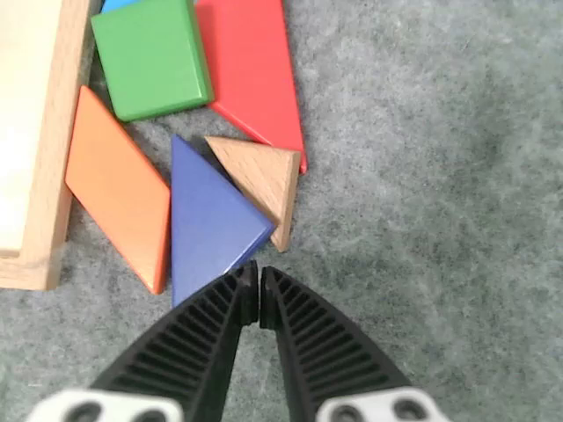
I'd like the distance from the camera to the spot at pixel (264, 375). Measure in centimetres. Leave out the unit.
13.4

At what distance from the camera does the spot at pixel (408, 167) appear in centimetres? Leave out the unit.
14.5

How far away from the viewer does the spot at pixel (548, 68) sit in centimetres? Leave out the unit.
15.0

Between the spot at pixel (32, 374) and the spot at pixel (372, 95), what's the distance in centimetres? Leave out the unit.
15.3

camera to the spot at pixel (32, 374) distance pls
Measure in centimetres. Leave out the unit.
13.3

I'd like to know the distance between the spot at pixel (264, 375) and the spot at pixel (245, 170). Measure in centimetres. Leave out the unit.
6.9

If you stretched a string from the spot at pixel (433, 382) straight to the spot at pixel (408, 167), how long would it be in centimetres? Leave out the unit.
7.4

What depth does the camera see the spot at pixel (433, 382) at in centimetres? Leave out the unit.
13.5

